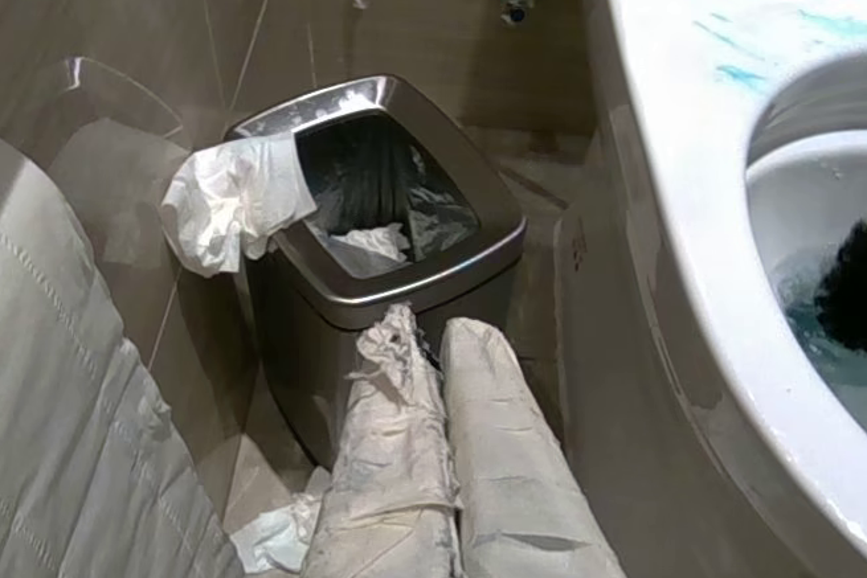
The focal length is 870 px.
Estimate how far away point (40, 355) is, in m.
0.226
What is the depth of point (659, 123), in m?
0.500
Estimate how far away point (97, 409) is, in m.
0.260
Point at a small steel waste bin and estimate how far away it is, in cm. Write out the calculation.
Pixel: (454, 229)
Edges: (255, 319), (471, 142)
Apparent span = sqrt((471 - 255)^2 + (319 - 142)^2) = 279 px
Physical span: about 21.7 cm
Depth = focal length * physical span / apparent span = 870 * 21.7 / 279 = 67.7 cm
